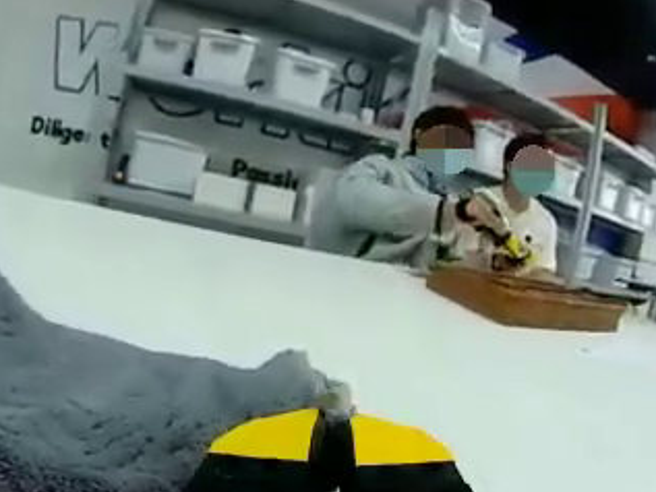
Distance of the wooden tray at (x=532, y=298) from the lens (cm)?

61.6

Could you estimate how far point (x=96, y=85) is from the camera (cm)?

219.2

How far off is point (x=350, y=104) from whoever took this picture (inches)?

106.6

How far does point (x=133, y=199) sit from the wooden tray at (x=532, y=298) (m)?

1.821

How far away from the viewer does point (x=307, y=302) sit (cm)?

51.0

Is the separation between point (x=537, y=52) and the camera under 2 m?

nope

